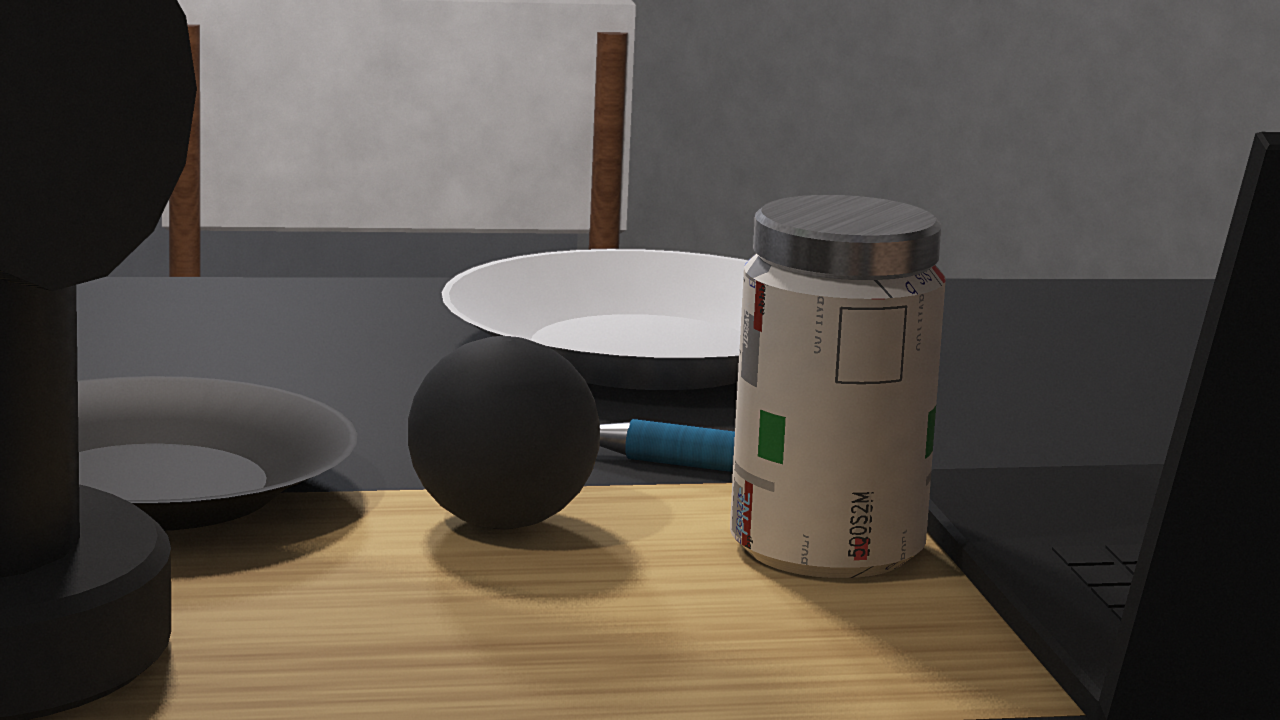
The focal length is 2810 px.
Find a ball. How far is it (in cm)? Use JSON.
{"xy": [503, 432], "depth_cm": 94.0}
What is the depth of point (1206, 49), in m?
4.168
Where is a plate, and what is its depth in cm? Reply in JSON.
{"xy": [203, 444], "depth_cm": 103.9}
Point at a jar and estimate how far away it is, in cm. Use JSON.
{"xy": [837, 385], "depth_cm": 92.0}
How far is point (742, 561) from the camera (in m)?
0.957
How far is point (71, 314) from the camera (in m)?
0.825
